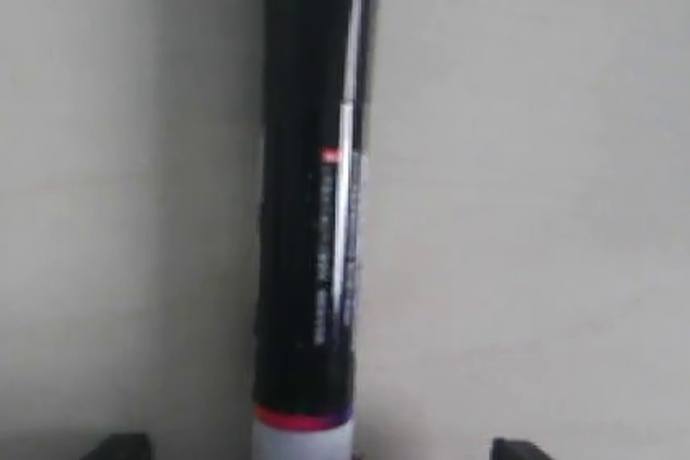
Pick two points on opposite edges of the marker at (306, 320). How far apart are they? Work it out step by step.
Real span ≈ 1.4 cm
Edges: (257, 319), (356, 321)
Span in pixels = √((356 - 257)² + (321 - 319)²) = 99 px
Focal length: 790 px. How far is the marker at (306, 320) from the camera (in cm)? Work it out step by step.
Distance from the camera = focal length × real span / span in pixels = 790 × 1.4 / 99 = 11.2 cm
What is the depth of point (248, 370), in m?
0.122
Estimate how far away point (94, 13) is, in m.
0.106
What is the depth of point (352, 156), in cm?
10.5
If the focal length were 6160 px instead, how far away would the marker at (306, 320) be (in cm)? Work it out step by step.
Distance from the camera = focal length × real span / span in pixels = 6160 × 1.4 / 99 = 87.1 cm
